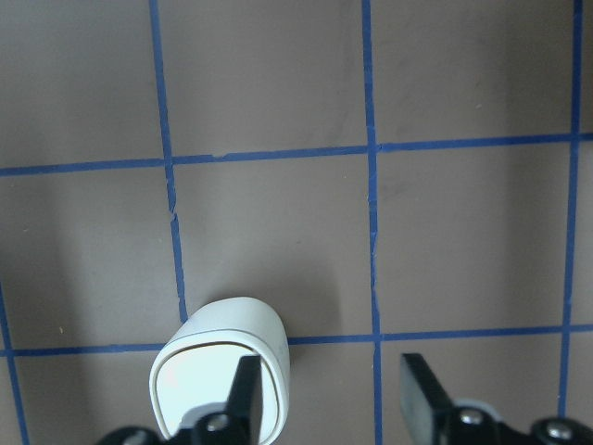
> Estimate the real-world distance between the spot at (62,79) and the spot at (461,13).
I'd say 0.463 meters.
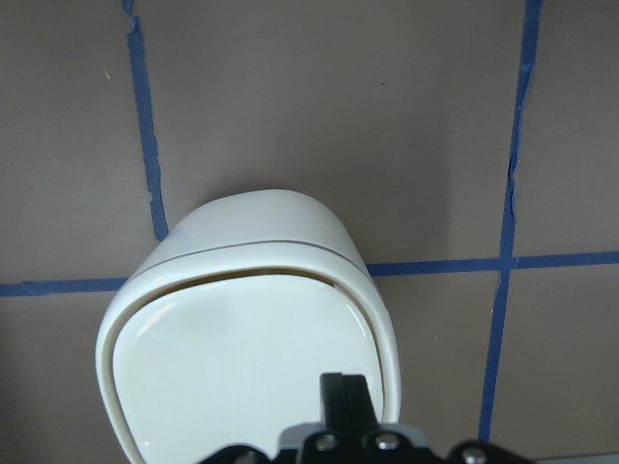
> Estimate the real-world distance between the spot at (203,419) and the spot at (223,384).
I'd say 0.021 meters.
